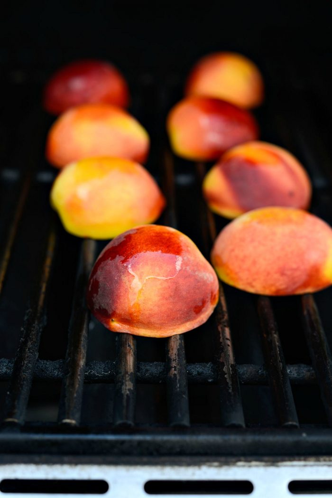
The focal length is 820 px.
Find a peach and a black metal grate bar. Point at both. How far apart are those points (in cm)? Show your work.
Peach: at (152, 283), depth ≈ 45.5 cm
Black metal grate bar: at (175, 341), depth ≈ 46.2 cm
Gap across the image ≈ 3.5 cm
Depth gap = 46.2 - 45.5 = 0.7 cm
Distance = √(gap across the image² + depth gap²) = √(3.5² + 0.7²) = 3.6 cm
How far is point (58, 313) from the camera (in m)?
0.53
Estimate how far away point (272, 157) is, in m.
0.57
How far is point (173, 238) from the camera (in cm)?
47.5
